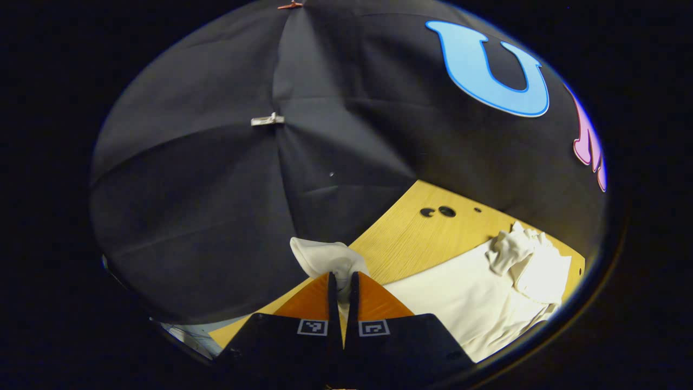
Work out whether the surface at column 377, row 312 or the small silver clip at column 266, row 119 is the more distant one. the small silver clip at column 266, row 119
Is the camera closer to the surface at column 467, row 271 than to the wooden table at column 417, row 238? Answer yes or no. yes
depth of the surface at column 306, row 149
Round it. around 20 in
Quick one: depth of the surface at column 448, row 312? Round it. around 7 in
Determine whether the surface at column 344, row 219 or the surface at column 376, row 71 is closer to the camera. the surface at column 376, row 71
Determine the distance from the wooden table at column 417, row 238 to the small silver clip at column 266, row 119. Round it. around 21 in
What's the depth of the surface at column 386, row 252 in this frame? Round it. around 12 in
